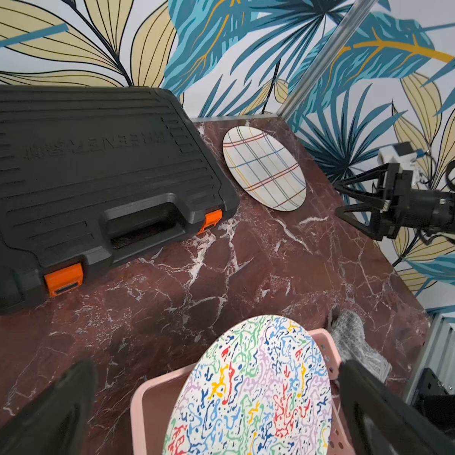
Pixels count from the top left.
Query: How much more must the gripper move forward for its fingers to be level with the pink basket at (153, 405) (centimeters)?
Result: 12.5 centimeters
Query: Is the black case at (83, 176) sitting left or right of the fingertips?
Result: left
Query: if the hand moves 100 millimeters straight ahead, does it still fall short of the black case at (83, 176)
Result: yes
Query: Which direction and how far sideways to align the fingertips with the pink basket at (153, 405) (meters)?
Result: left by 0.076 meters
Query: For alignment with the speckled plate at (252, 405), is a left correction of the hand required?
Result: no
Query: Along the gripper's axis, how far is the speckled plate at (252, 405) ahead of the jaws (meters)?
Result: 0.122 meters
